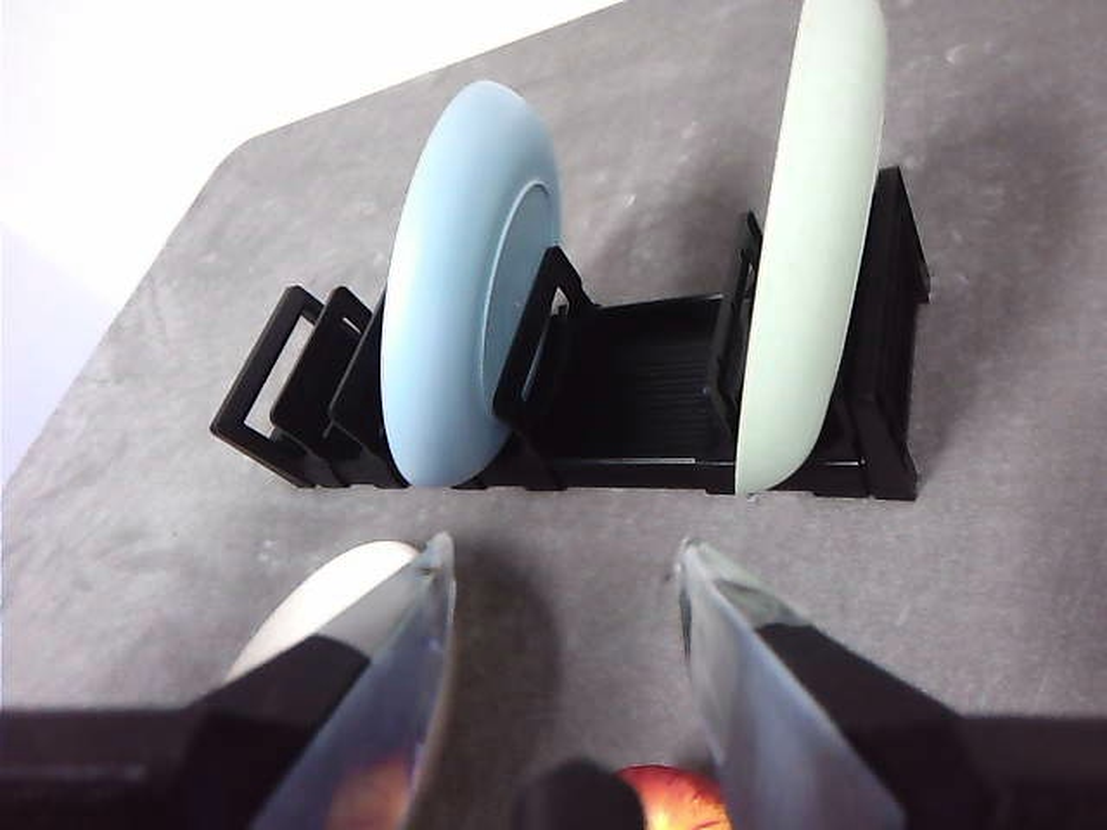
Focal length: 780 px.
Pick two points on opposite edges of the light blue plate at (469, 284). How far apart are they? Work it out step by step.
Real span ≈ 18.5 cm
Opposite edges: (412, 485), (516, 92)
Span in the image = sqrt((516 - 412)^2 + (485 - 92)^2) = 407 px
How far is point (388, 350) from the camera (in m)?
0.306
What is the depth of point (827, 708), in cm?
8.1
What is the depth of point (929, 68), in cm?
46.9
